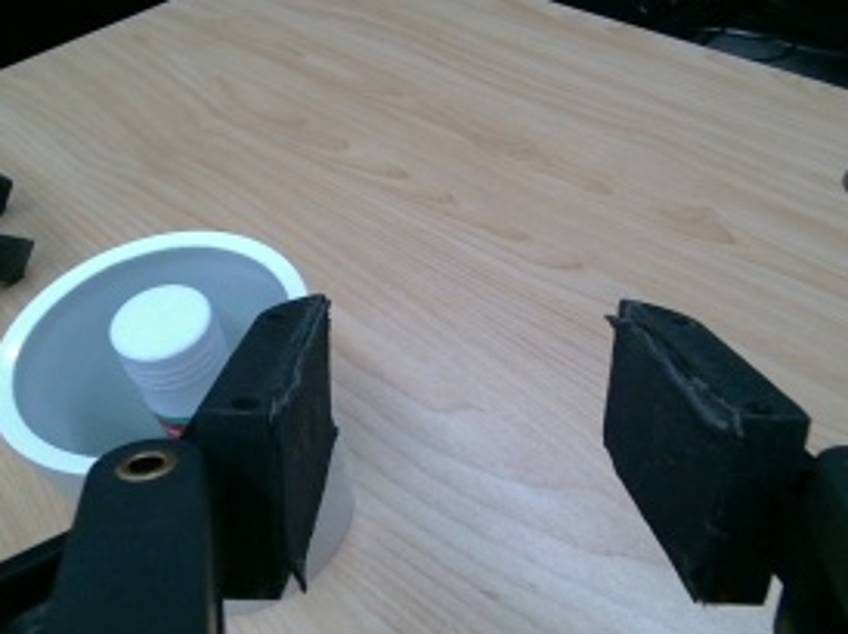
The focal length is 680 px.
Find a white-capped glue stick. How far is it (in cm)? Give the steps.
Pixel: (165, 332)
Opposite edges: (129, 378), (221, 333)
Size in the image = sqrt((221 - 129)**2 + (378 - 333)**2) = 102 px
Actual size ~ 2.5 cm
Distance from the camera = focal length * actual size / size in the image = 680 * 2.5 / 102 = 16.7 cm
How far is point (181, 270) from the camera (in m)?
0.21
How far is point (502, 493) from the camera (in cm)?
24.6
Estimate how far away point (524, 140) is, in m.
0.40
